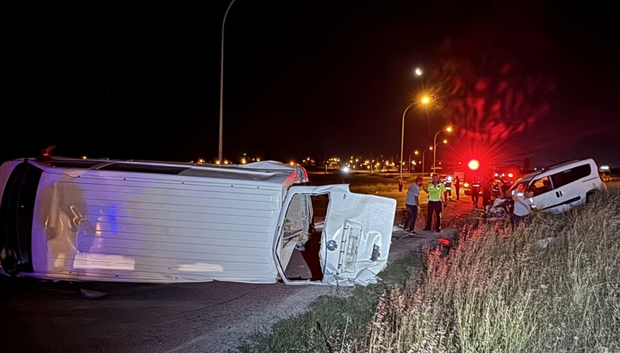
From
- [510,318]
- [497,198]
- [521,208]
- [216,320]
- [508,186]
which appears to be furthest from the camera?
[508,186]

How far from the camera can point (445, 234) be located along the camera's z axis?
38.8 ft

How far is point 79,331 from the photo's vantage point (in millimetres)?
4929

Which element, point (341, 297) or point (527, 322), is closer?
point (527, 322)

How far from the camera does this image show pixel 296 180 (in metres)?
7.44

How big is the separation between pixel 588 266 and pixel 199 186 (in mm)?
5506

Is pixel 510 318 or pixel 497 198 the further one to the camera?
pixel 497 198

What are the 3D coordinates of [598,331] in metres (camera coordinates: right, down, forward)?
(2.92, 1.57, 4.34)

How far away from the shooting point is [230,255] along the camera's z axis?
620 cm

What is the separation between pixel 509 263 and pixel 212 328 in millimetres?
4164

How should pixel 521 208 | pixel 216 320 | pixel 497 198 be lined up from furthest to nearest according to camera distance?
1. pixel 497 198
2. pixel 521 208
3. pixel 216 320

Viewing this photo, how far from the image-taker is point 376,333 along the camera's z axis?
3.85 meters

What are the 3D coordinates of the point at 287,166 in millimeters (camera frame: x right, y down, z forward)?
(-422, -191, 8060)

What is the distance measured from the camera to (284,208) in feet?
20.0

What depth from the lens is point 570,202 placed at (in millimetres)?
13641

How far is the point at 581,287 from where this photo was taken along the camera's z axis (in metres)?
5.10

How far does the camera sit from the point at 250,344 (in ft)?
14.9

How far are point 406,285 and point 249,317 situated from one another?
2237 mm

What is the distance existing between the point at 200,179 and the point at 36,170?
237 centimetres

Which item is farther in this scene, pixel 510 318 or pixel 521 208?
pixel 521 208

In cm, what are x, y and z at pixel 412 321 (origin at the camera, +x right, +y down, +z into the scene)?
(92, 131, 391)

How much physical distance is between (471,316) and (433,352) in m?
0.75

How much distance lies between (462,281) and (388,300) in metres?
0.97
